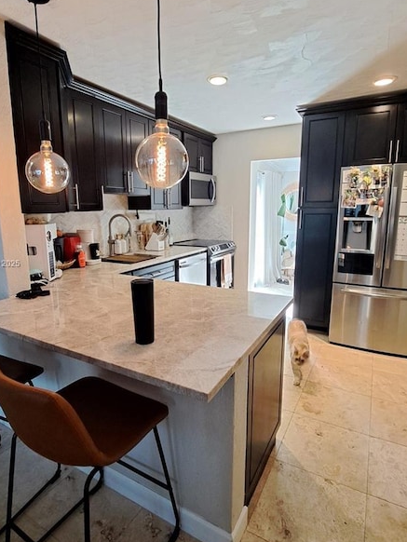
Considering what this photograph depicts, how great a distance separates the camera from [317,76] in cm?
252

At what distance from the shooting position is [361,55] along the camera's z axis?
2164 mm

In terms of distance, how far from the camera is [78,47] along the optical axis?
200cm

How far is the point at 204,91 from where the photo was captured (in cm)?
281

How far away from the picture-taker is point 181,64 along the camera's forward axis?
2230 millimetres

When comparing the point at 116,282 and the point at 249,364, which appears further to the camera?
the point at 116,282

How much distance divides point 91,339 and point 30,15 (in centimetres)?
180

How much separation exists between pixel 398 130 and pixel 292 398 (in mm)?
2631

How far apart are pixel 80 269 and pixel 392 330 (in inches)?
120

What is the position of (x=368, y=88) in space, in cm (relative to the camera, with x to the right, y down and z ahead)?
(149, -165, 280)

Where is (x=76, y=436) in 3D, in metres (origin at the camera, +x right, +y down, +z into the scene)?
(-0.37, 0.48, 0.90)

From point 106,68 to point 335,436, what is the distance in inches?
122

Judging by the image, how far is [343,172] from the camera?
3130 millimetres

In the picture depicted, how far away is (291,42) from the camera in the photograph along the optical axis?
196 centimetres

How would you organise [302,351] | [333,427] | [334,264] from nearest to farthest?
1. [333,427]
2. [302,351]
3. [334,264]

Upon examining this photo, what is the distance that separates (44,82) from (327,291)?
3.22m

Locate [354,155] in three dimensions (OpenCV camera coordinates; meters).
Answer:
(1.52, -1.17, 3.14)

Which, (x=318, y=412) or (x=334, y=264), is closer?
(x=318, y=412)

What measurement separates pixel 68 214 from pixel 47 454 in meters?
2.45

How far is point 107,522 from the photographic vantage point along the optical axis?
1.49 metres

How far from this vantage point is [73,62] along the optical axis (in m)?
2.20

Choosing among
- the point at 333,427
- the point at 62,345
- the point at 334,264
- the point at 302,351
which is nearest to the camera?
the point at 62,345

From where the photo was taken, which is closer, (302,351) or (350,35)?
(350,35)
